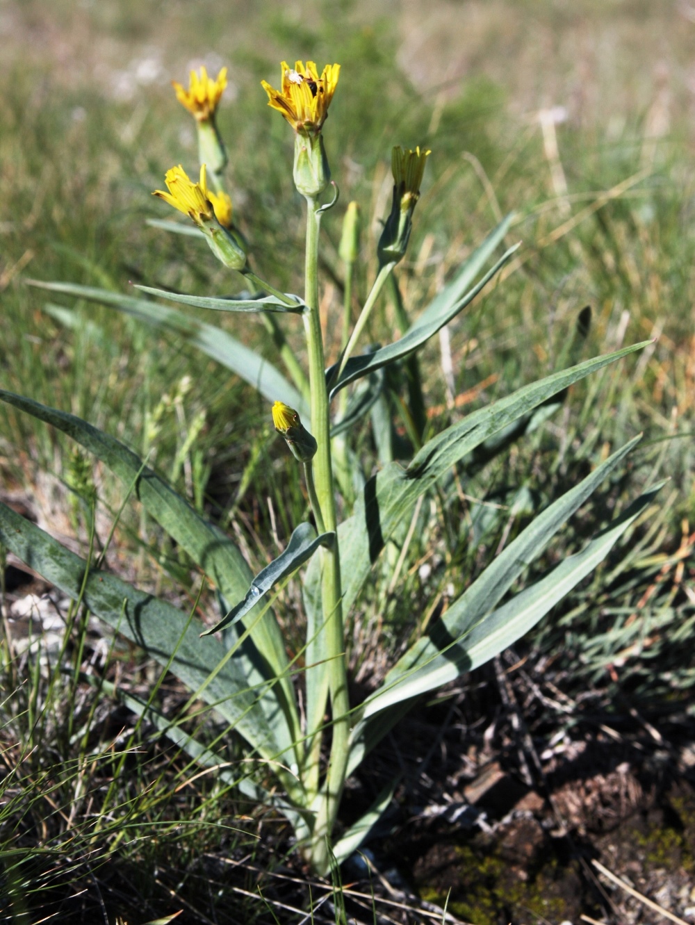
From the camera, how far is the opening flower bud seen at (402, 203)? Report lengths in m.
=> 0.326 m
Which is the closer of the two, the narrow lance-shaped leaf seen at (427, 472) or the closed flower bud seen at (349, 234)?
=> the narrow lance-shaped leaf
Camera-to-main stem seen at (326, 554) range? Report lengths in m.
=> 0.333 m
